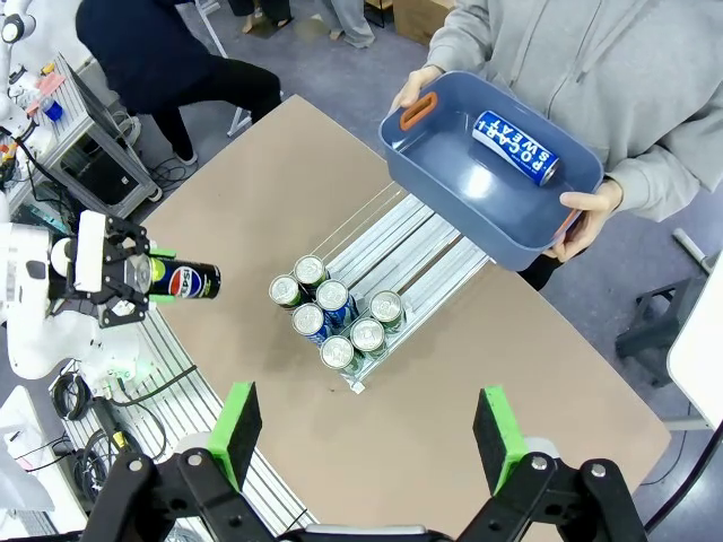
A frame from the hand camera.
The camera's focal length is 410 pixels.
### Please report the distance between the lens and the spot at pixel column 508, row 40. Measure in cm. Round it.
55

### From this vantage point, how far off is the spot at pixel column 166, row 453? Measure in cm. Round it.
86

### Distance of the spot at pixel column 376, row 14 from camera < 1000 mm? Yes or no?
No.

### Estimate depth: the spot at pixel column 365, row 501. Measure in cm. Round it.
66

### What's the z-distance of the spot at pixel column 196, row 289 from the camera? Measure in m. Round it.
0.51

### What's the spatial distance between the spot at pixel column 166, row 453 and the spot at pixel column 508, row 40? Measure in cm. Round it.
113

